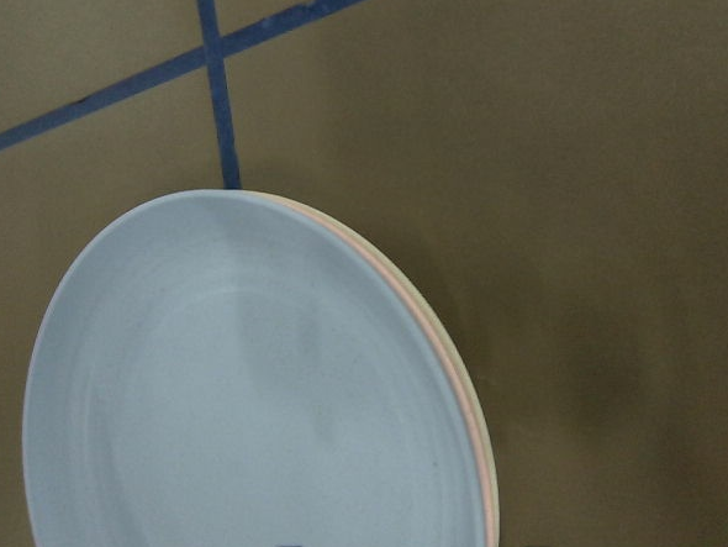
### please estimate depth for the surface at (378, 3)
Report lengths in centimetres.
22.9 centimetres

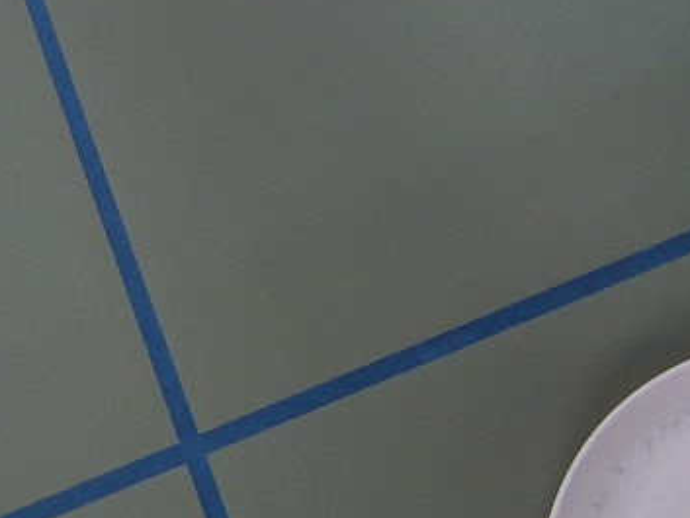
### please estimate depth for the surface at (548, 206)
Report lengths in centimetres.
45.4 centimetres

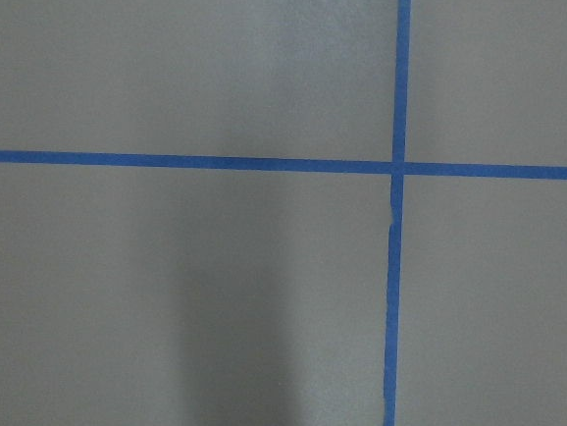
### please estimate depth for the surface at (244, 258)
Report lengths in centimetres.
36.4 centimetres

